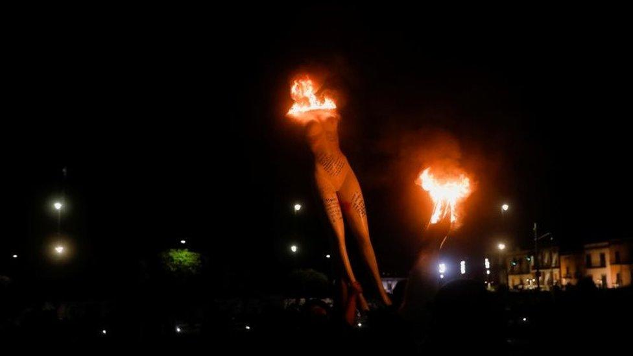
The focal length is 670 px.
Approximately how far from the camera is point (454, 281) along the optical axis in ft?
10.4

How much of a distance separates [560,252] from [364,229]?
204 ft

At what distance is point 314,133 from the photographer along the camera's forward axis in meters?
13.9

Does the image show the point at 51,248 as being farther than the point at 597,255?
No

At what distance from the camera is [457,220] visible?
14094 millimetres

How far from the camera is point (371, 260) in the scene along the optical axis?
46.1 feet

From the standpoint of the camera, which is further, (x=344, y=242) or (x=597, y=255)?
(x=597, y=255)

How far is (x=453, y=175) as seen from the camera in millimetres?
14102

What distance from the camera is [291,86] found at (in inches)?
577

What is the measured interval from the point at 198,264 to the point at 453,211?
33.1 m

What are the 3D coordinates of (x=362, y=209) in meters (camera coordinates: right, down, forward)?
(0.98, 0.68, 14.23)

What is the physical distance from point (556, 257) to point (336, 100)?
62.2 m

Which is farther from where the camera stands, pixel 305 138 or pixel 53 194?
pixel 53 194

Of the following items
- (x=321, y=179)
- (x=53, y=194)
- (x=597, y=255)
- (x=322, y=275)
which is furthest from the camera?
(x=597, y=255)

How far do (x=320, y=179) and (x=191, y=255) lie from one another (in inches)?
1256

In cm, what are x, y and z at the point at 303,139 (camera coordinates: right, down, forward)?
(-27, -81, 1400)

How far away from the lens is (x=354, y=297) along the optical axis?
13.5 meters

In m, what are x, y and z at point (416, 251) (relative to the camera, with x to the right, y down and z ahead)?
(1.90, 1.41, 12.68)

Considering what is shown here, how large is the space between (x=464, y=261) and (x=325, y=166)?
24.1m

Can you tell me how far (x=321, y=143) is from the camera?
1386 cm

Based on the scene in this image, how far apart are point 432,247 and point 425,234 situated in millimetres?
436

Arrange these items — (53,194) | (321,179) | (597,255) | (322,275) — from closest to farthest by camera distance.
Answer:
(321,179)
(322,275)
(53,194)
(597,255)

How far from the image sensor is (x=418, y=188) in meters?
15.5
